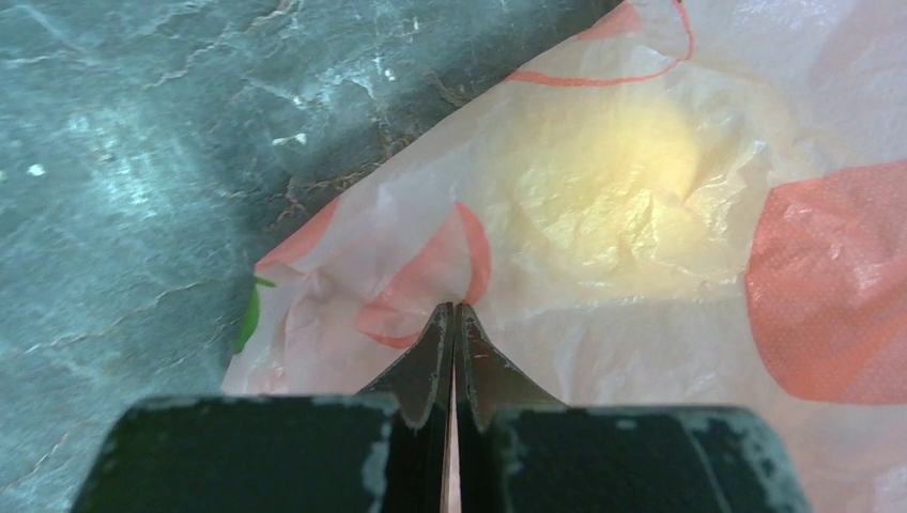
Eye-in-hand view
> Along the direction of approach, how far does the yellow fruit at x=605, y=175 lie ahead of the tips? Report lengths in centimetres. Digits only.
2.5
> How far is the yellow fruit at x=605, y=175 displaced sideways from the gripper fingers? Report lengths in centimetres.
4.5 to the right
